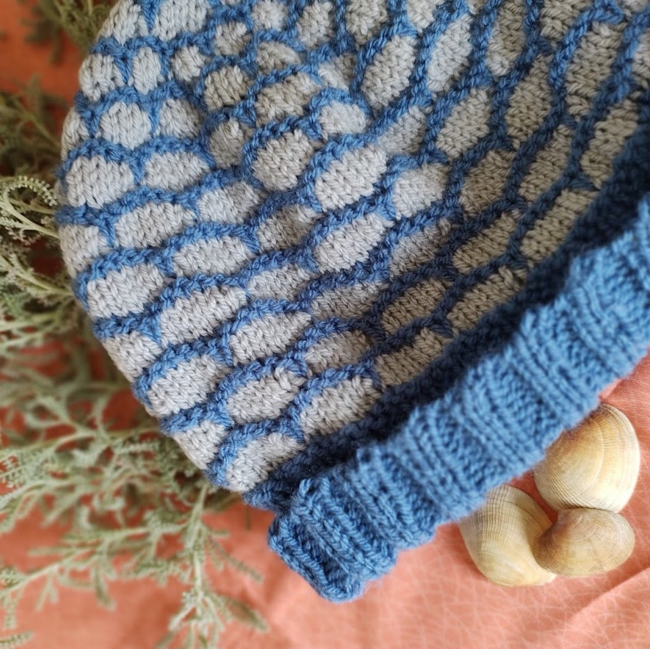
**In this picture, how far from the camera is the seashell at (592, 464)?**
About 28 cm

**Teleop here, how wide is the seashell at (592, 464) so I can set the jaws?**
About 4 cm

